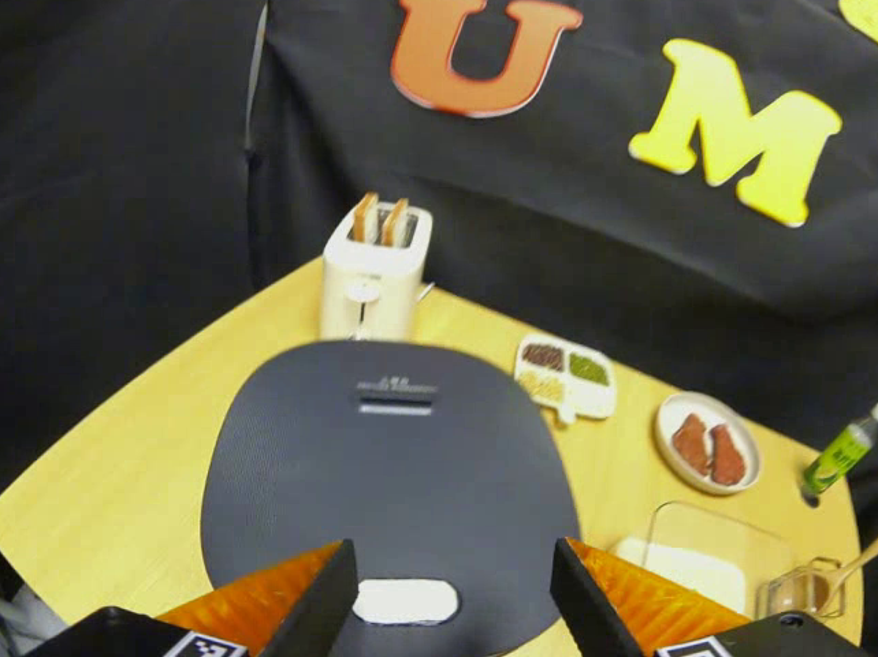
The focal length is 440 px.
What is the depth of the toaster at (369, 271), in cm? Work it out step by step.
True size ~ 11.8 cm
Endpoints: (325, 269), (422, 274)
Apparent size = sqrt((422 - 325)**2 + (274 - 269)**2) = 97 px
Depth = focal length * true size / apparent size = 440 * 11.8 / 97 = 53.5 cm
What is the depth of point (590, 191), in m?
0.699
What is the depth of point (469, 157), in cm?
71.8
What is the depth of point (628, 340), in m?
0.833
